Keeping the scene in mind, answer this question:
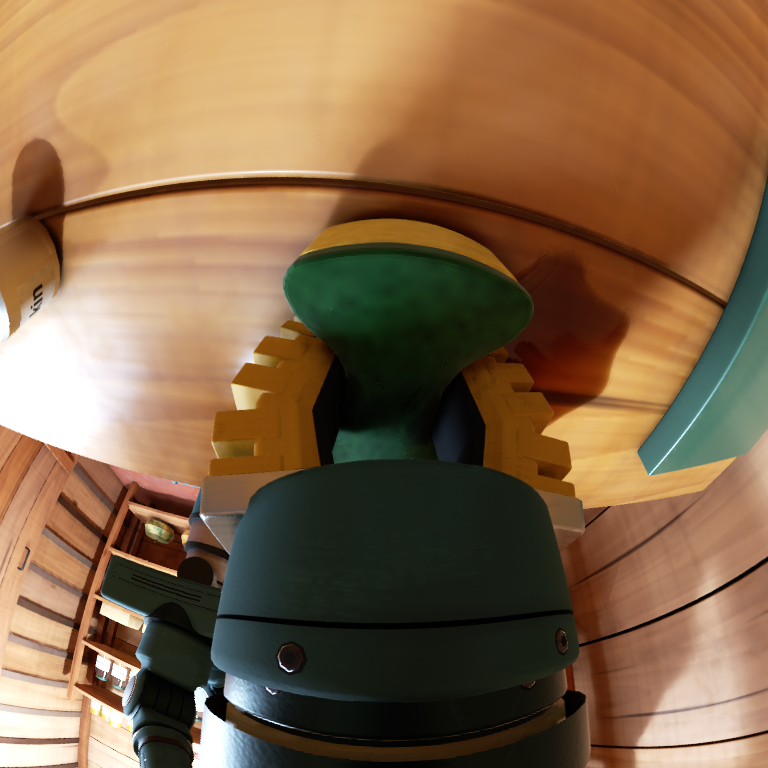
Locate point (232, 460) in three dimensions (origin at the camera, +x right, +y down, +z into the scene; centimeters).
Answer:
(-3.1, 1.5, 6.1)

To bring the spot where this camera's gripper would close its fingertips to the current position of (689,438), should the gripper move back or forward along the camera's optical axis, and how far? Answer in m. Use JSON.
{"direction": "forward", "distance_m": 0.020}

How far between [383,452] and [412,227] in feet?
0.234

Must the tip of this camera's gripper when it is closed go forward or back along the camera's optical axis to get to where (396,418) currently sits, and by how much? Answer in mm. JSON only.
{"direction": "back", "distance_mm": 21}

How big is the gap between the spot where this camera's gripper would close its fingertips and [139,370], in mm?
128

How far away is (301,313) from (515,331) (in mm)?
57

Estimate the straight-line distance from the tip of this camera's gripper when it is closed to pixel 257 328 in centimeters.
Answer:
5.5

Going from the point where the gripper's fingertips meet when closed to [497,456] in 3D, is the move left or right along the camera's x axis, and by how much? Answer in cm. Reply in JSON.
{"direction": "right", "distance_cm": 2.4}

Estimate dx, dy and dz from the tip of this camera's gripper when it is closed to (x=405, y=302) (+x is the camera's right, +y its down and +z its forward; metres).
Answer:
(0.002, -0.013, -0.044)

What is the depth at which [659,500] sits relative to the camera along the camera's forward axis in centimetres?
38.0

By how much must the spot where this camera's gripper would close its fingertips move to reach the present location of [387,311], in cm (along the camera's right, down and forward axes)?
(-0.2, -1.1, -4.2)

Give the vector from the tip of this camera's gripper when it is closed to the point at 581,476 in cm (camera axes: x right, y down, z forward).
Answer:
(13.5, 7.0, 7.7)

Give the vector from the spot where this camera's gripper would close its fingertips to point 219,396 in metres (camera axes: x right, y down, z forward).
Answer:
(-0.082, 0.012, 0.028)

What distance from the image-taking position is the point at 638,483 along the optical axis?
21.2cm

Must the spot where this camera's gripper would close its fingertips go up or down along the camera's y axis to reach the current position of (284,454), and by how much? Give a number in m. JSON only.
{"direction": "down", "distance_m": 0.020}

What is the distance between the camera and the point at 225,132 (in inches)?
2.85

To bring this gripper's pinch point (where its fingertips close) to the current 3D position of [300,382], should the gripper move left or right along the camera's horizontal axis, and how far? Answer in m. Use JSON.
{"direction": "left", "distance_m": 0.024}

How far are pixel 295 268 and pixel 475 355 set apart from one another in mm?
53

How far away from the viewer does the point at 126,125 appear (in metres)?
0.063

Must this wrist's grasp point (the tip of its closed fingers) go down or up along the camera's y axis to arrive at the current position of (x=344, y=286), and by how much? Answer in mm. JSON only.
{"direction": "up", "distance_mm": 17}
